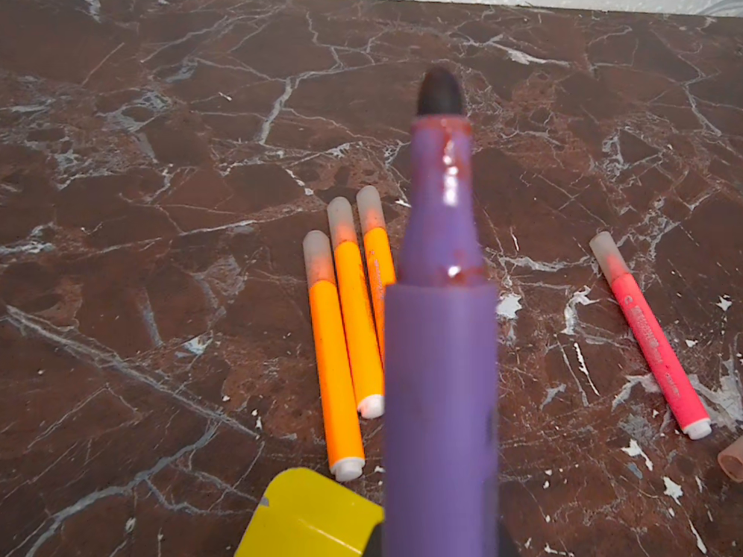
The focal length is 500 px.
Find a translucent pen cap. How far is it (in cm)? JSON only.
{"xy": [603, 245], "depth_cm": 34.0}
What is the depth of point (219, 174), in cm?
32.7
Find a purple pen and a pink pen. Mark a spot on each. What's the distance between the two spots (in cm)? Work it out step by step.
Purple pen: at (439, 532), depth ≈ 6.0 cm
Pink pen: at (682, 397), depth ≈ 27.6 cm
Offset across the image ≈ 13.7 cm
Depth offset = 27.6 − 6.0 = 21.6 cm
Straight-line distance = √(offset across the image² + depth offset²) = √(13.7² + 21.6²) = 25.6 cm
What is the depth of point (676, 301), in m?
0.336
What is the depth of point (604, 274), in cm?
33.2
